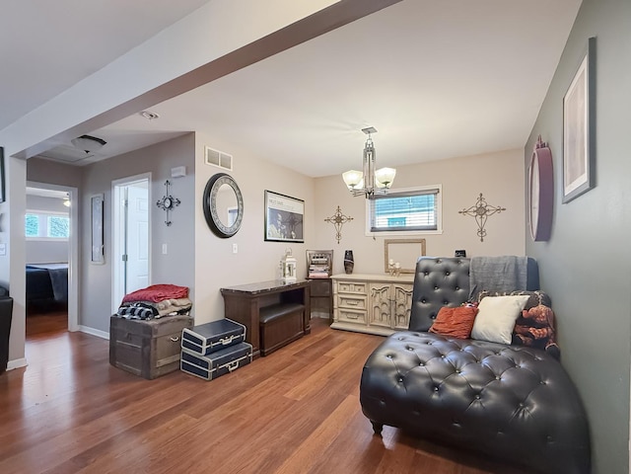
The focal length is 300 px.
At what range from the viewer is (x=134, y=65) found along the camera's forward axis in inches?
72.7

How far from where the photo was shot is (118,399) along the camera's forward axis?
235 cm

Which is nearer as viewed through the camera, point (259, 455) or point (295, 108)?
point (259, 455)

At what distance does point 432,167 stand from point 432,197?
16.7 inches

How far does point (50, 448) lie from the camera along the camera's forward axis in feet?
5.78

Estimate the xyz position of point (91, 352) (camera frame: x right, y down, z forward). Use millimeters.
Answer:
(-2543, 1302, 3447)

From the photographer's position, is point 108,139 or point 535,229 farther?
point 108,139

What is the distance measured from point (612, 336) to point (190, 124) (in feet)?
11.0

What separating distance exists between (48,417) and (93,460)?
0.75m

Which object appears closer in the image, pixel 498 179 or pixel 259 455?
pixel 259 455

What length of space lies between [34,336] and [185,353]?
110 inches

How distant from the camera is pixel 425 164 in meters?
4.44

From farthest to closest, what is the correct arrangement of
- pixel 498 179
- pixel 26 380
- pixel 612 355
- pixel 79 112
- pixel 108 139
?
pixel 498 179 > pixel 108 139 > pixel 26 380 > pixel 79 112 > pixel 612 355

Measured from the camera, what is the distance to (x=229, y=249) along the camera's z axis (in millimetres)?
3576

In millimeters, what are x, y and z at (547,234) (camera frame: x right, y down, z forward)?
(1704, -18, 2232)

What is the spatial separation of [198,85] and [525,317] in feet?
8.35

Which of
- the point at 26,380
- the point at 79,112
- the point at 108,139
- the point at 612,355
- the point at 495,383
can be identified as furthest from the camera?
the point at 108,139

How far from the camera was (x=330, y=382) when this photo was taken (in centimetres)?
264

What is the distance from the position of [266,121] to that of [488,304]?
251cm

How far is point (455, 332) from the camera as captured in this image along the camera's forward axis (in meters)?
2.27

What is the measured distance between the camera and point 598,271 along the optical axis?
128 centimetres

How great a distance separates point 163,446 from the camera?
178 centimetres

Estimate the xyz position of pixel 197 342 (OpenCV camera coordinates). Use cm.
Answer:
(-108, 96, 279)
